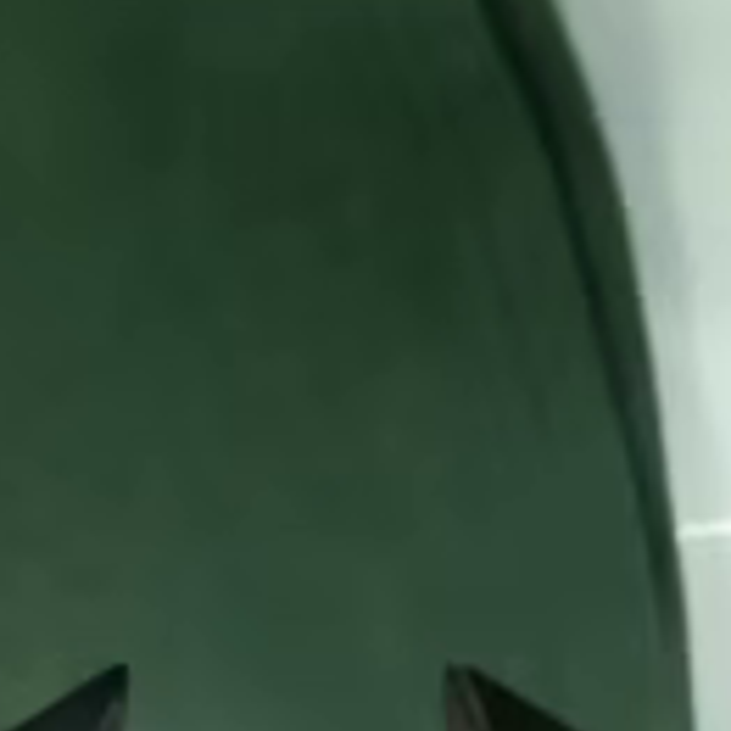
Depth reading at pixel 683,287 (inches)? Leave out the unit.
8.2
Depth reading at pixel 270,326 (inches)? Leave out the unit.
9.3
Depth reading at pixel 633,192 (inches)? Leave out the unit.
8.2
